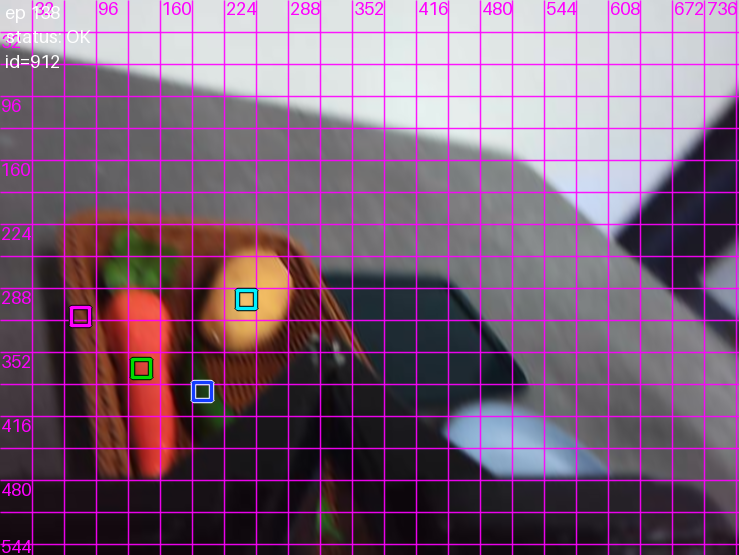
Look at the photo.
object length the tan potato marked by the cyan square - 85 mm
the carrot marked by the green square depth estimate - 378 mm
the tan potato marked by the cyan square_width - 61 mm
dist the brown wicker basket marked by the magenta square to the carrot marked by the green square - 48 mm
